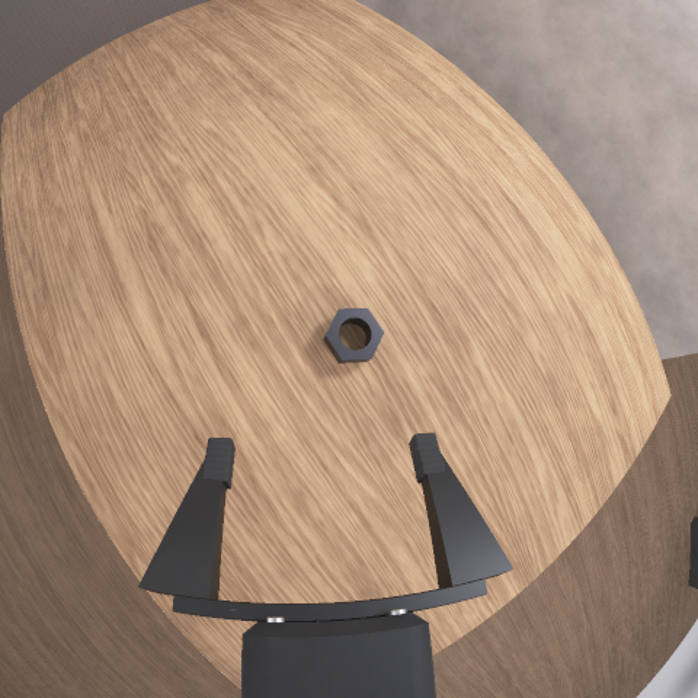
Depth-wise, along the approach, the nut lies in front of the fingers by 12.8 cm.
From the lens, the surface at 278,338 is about 26.0 cm away.
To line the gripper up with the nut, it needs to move 4.0 cm right.
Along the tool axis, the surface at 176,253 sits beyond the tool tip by 18.8 cm.
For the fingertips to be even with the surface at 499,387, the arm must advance 9.5 cm.
